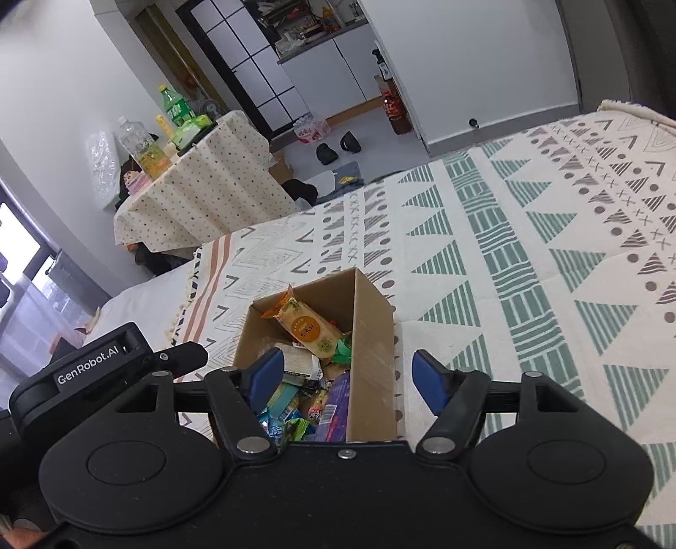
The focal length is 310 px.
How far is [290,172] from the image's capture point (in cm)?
204.3

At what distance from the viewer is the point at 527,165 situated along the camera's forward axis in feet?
1.468

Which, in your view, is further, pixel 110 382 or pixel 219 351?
pixel 219 351

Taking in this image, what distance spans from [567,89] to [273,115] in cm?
275.8

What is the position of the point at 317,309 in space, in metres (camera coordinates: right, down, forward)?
(-0.035, 0.036, 0.365)

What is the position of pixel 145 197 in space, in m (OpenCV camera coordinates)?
(-0.567, -0.225, 0.735)

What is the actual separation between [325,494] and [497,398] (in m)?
0.060

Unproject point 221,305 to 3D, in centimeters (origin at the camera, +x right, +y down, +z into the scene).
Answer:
(-25.9, 5.6, 61.5)

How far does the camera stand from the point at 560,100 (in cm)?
114.5

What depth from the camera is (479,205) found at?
1.459 feet

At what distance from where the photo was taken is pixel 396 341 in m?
0.359

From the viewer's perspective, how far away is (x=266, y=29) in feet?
7.216

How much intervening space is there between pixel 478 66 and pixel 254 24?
2.330m

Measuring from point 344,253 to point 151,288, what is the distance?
2.333 feet

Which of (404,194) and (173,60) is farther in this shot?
(173,60)

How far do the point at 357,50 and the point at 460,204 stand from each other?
2.303 metres

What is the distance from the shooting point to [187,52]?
7.538 ft

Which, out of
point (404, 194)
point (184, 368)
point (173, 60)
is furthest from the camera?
point (173, 60)

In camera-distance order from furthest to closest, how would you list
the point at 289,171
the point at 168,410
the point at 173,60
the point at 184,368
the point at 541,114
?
the point at 173,60 > the point at 289,171 > the point at 541,114 > the point at 184,368 > the point at 168,410

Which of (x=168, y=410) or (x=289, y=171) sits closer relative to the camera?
(x=168, y=410)

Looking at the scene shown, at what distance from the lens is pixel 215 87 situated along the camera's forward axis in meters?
2.641

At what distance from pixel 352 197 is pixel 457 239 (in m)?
0.275

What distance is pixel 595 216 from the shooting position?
0.321 metres
